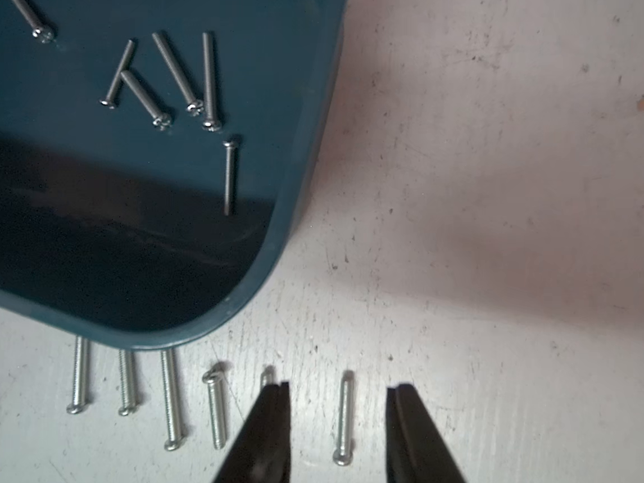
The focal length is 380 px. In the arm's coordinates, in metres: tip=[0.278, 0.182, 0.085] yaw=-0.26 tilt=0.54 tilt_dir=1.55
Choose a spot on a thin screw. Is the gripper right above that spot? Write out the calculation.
Thin screw: at (163, 118)
Where the gripper would land: (376, 322)
Gap right in the image ≈ -0.103 m
Gap up in the image ≈ 0.087 m
Image right, in the arm's axes = (cos(yaw), sin(yaw)) = (cos(-0.26), sin(-0.26)) = (0.966, -0.257)
Image up, in the arm's axes = (-sin(yaw), cos(yaw)) = (0.257, 0.966)
Move = gap right × image right + gap up × image up = -0.103 × (0.966, -0.257) + 0.087 × (0.257, 0.966) = (-0.077, 0.111) m
Target = tip + move = (0.278, 0.182) + (-0.077, 0.111) = (0.201, 0.293) m
Length of the move = √((-0.077)² + 0.111²) = 0.135 m
Lined up (within 0.02 m)? 0.135 ≥ 0.02, so no
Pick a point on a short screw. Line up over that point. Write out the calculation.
Short screw: at (343, 455)
Where the gripper would land: (376, 322)
Gap right in the image ≈ -0.015 m
Gap up in the image ≈ -0.057 m
Image right, in the arm's axes = (cos(yaw), sin(yaw)) = (cos(-0.26), sin(-0.26)) = (0.966, -0.257)
Image up, in the arm's axes = (-sin(yaw), cos(yaw)) = (0.257, 0.966)
Move = gap right × image right + gap up × image up = -0.015 × (0.966, -0.257) + (-0.057) × (0.257, 0.966) = (-0.029, -0.051) m
Target = tip + move = (0.278, 0.182) + (-0.029, -0.051) = (0.249, 0.131) m
Length of the move = √((-0.029)² + (-0.051)²) = 0.059 m
Lined up before the move (within 0.02 m)? 0.059 ≥ 0.02, so no
